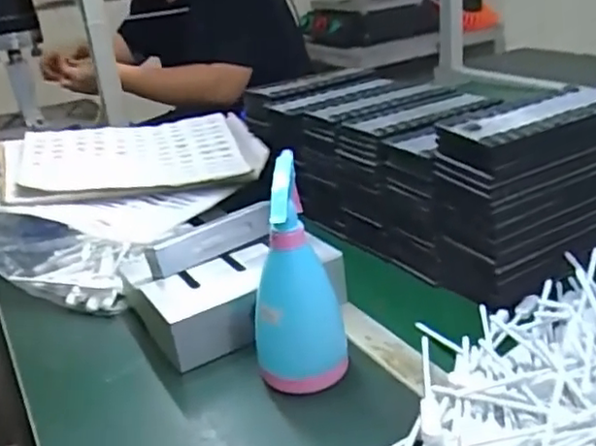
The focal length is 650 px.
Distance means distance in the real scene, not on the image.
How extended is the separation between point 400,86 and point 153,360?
49.8 cm

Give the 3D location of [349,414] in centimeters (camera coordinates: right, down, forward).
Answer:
(4.4, 16.2, 54.9)

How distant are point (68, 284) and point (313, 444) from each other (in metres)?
0.376

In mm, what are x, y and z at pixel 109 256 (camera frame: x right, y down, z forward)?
(-227, 40, 778)

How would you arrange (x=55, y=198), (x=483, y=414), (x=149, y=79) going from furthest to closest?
(x=149, y=79), (x=55, y=198), (x=483, y=414)

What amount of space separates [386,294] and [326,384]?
22.5cm

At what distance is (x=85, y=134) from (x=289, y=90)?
0.328m

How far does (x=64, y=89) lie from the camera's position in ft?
4.905

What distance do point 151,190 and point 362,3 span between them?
160.0 centimetres

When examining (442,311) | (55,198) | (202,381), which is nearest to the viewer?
(202,381)

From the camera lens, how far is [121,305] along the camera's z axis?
73.7 cm

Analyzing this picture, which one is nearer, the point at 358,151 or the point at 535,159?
the point at 535,159

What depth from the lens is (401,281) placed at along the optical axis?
0.765 metres

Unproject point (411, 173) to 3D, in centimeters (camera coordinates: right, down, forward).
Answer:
(12.2, -5.4, 70.2)

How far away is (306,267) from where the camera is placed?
56.2cm

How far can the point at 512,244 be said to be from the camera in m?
0.647

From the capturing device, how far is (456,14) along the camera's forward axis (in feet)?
5.811

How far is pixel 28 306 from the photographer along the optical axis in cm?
75.8

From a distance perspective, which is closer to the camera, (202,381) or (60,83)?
(202,381)

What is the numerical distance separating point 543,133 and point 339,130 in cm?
24.9

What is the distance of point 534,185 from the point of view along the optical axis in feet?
2.100

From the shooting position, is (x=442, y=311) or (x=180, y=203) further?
(x=180, y=203)

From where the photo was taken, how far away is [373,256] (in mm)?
804
